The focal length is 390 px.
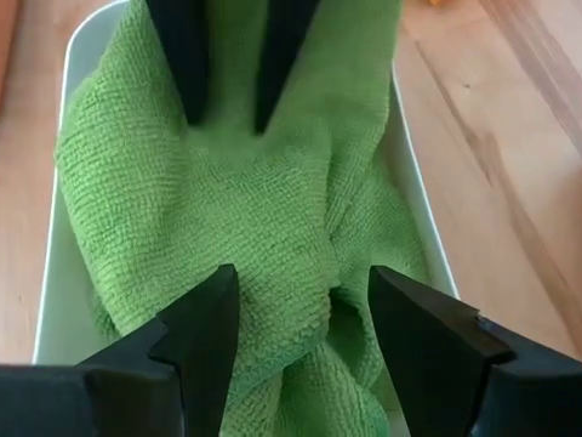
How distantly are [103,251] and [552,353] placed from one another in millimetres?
109

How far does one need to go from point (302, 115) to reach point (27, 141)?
21.8 cm

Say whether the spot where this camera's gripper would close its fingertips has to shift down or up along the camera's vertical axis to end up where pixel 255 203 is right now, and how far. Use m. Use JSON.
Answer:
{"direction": "up", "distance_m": 0.025}

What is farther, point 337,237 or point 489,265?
point 489,265

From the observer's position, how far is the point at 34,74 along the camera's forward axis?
28.0cm

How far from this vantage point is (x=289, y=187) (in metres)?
0.13

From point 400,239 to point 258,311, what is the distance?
68mm

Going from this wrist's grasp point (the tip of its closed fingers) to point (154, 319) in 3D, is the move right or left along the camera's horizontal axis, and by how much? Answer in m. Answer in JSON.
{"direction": "left", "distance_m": 0.030}

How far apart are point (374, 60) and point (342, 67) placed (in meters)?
0.01

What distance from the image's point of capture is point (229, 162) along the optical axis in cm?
13.0

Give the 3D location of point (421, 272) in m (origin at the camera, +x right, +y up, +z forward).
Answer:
(0.049, -0.020, 0.150)

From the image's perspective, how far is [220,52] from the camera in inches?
4.81

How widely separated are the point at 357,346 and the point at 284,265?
0.04m

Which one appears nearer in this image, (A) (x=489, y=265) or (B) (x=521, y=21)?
(A) (x=489, y=265)

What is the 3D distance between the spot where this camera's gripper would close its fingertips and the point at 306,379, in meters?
0.03

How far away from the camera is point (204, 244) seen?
12.1cm

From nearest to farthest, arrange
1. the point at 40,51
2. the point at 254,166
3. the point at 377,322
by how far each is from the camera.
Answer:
1. the point at 377,322
2. the point at 254,166
3. the point at 40,51

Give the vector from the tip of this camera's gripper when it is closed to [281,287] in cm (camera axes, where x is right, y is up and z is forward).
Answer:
(-0.7, 0.0, 0.6)

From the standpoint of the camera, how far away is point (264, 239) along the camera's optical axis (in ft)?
0.40

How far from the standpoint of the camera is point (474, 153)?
0.21m

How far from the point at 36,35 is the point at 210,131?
0.875 feet

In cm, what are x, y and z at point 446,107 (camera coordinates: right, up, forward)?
(8.8, 6.3, 22.8)

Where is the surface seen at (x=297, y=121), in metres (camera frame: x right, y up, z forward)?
(0.002, 0.033, 0.137)

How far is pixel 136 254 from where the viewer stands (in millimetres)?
114

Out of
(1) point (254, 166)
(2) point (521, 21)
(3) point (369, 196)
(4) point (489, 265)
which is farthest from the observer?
(2) point (521, 21)

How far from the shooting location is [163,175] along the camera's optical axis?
0.395 feet
